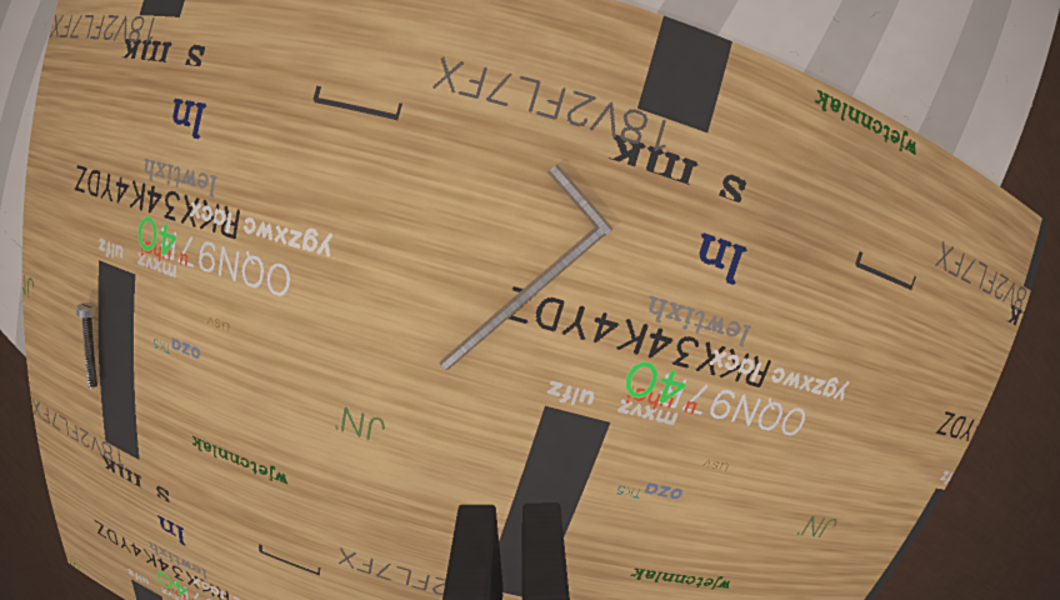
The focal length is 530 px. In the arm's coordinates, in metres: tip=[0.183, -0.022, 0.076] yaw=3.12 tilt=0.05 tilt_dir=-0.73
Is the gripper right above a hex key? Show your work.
Hex key: at (544, 276)
Going straight down, the gripper lands at: (525, 395)
Offset right in the picture ≈ 0.007 m
Offset up in the picture ≈ 0.040 m
Picture right, in the arm's axes = (cos(yaw), sin(yaw)) = (cos(3.12), sin(3.12)) = (-1.000, 0.022)
Picture up, in the arm's axes = (-sin(yaw), cos(yaw)) = (-0.022, -1.000)
Move = offset right × picture right + offset up × picture up = 0.007 × (-1.000, 0.022) + 0.040 × (-0.022, -1.000) = (-0.008, -0.040) m
New position = tip + move = (0.183, -0.022) + (-0.008, -0.040) = (0.175, -0.062) m
Length of the move = √((-0.008)² + (-0.040)²) = 0.041 m
Lined up (within 0.02 m)? 0.041 ≥ 0.02, so no
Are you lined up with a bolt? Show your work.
Bolt: at (88, 314)
Going straight down, the gripper lands at: (525, 395)
Offset right in the picture ≈ -0.177 m
Offset up in the picture ≈ 0.032 m
Picture right, in the arm's axes = (cos(yaw), sin(yaw)) = (cos(3.12), sin(3.12)) = (-1.000, 0.022)
Picture up, in the arm's axes = (-sin(yaw), cos(yaw)) = (-0.022, -1.000)
Move = offset right × picture right + offset up × picture up = -0.177 × (-1.000, 0.022) + 0.032 × (-0.022, -1.000) = (0.176, -0.036) m
New position = tip + move = (0.183, -0.022) + (0.176, -0.036) = (0.359, -0.058) m
Length of the move = √(0.176² + (-0.036)²) = 0.180 m
Lined up (within 0.02 m)? 0.180 ≥ 0.02, so no
